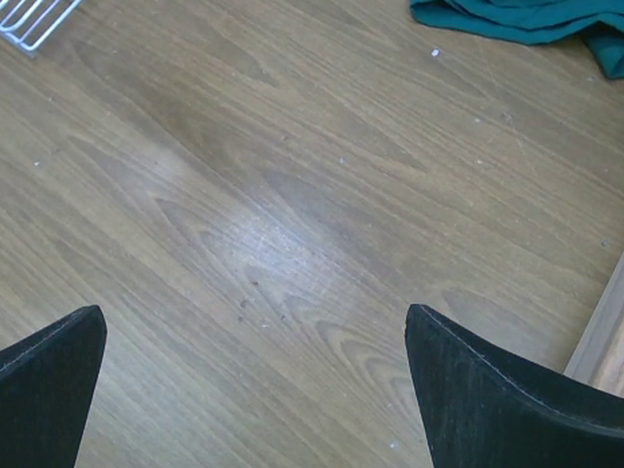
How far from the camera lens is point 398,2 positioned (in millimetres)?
432

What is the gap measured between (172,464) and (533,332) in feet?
0.831

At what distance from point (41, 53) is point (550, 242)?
0.440 m

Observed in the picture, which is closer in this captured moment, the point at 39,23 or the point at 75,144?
the point at 75,144

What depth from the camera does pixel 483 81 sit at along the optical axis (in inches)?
15.97

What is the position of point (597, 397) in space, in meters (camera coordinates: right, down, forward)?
(0.044, 0.025, 0.084)

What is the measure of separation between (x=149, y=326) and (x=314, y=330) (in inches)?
4.65

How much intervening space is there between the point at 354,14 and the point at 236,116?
0.128 metres

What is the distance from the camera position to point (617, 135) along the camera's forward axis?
38.5cm

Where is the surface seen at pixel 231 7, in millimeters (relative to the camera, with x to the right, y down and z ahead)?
(-68, -191, 445)

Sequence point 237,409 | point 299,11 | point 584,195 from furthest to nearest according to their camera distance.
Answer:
point 299,11 → point 584,195 → point 237,409

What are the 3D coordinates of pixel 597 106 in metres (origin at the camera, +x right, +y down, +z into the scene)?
(0.204, -0.091, 0.392)

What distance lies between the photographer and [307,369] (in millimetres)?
354

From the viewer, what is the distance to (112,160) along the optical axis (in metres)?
0.413

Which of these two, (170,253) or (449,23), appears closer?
(170,253)

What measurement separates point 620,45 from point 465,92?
0.340 feet

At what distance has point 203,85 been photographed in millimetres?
425

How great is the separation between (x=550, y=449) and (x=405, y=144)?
1.113 ft

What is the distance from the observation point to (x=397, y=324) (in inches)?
14.11

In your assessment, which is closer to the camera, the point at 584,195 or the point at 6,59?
the point at 584,195

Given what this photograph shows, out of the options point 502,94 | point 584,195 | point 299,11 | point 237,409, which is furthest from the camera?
point 299,11

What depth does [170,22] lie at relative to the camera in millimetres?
447

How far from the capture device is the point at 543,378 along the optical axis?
3.63 inches
